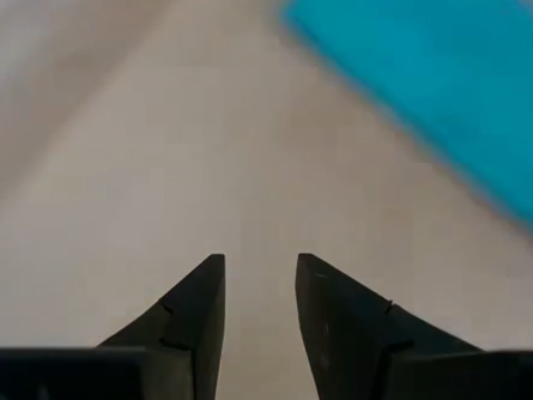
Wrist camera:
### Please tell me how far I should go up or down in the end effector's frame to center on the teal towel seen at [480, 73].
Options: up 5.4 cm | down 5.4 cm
up 5.4 cm

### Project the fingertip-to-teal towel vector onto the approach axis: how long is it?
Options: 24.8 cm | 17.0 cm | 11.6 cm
17.0 cm

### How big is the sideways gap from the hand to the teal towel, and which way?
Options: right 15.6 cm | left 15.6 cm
right 15.6 cm

